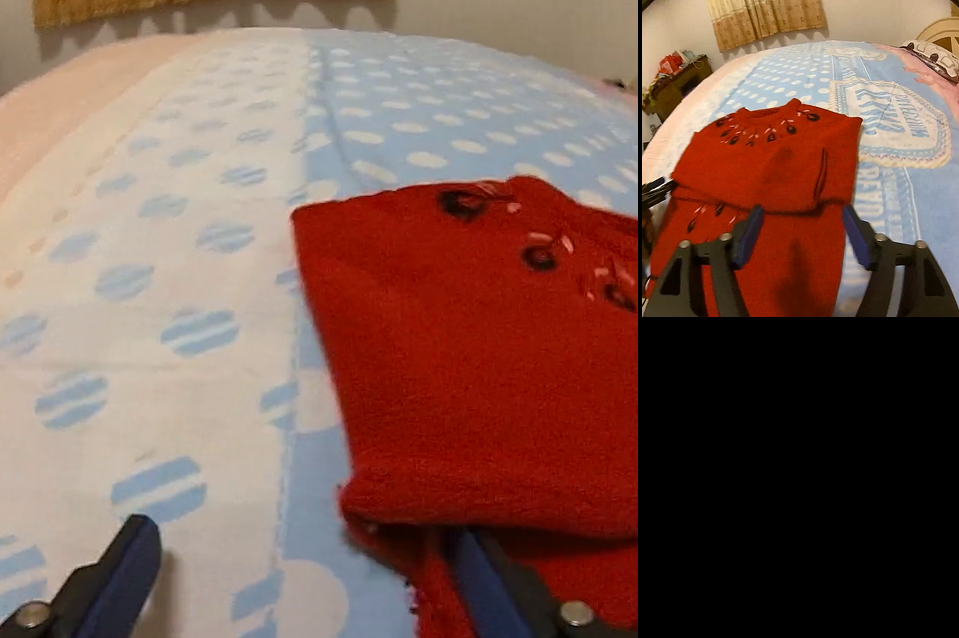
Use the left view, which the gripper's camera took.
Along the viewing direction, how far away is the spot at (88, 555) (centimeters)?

about 10.8 centimeters

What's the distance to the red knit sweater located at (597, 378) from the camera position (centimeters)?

about 14.9 centimeters

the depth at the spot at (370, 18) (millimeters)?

about 1668 millimeters

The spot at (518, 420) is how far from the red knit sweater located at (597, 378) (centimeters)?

about 5.5 centimeters

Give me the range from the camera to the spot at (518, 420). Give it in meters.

about 0.123 meters

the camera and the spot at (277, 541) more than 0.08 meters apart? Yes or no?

yes

